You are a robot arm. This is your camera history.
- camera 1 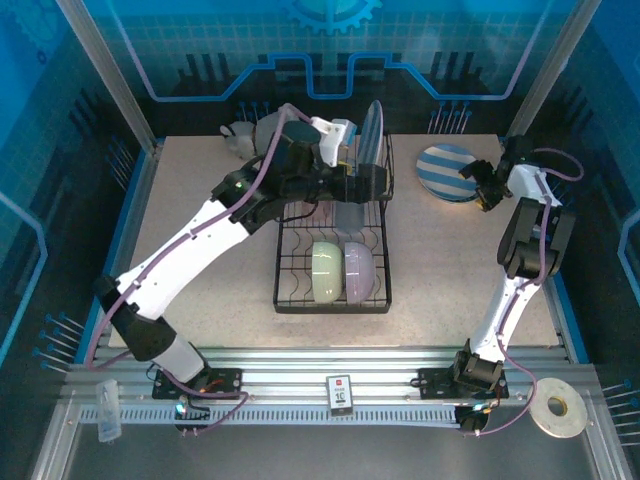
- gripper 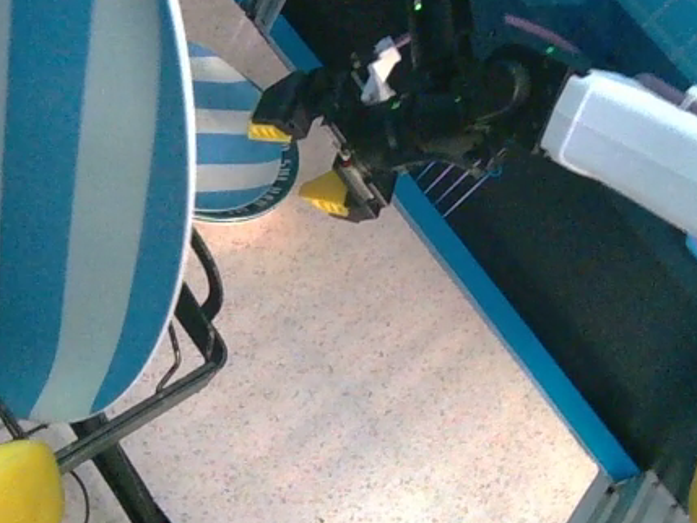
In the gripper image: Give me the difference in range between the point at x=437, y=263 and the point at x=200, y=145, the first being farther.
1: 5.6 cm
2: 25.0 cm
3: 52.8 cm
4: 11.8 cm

4

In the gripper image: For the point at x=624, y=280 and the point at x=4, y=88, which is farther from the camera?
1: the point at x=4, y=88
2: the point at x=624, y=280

2

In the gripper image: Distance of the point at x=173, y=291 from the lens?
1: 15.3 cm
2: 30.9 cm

1

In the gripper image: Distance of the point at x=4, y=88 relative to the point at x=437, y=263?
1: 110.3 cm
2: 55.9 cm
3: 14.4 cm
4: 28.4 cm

2

